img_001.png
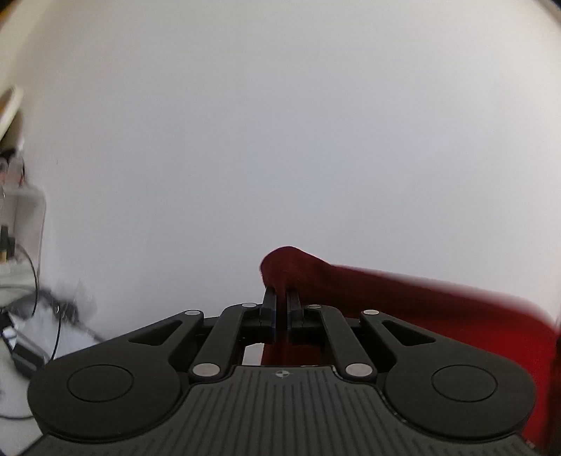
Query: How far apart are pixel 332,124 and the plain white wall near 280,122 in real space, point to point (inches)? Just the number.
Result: 3.3
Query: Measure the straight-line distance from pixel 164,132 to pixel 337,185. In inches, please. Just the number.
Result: 12.1
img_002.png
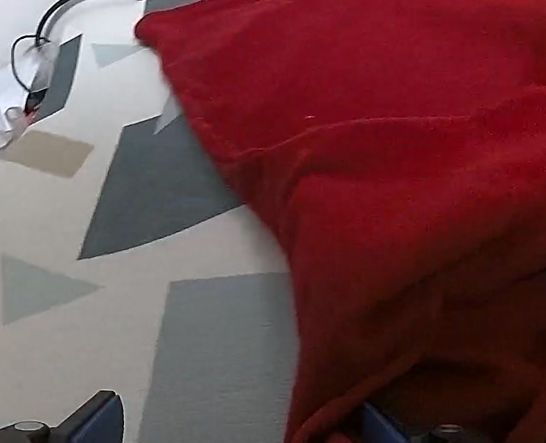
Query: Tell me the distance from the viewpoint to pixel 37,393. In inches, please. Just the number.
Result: 7.9
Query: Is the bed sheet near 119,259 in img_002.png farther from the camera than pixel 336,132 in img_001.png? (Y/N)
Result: N
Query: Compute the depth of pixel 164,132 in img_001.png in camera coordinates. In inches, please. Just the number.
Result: 15.9
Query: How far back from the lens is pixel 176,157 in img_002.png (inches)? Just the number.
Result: 12.7
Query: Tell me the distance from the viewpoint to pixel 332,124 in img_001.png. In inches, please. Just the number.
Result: 15.8
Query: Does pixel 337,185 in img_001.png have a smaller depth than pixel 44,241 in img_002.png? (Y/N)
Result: N
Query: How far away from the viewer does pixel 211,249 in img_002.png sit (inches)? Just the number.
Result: 10.0
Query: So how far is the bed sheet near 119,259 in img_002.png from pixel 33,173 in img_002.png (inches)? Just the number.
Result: 4.8
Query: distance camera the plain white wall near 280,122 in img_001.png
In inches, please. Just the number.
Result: 15.9
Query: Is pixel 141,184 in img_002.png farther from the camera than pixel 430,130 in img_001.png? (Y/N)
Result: N
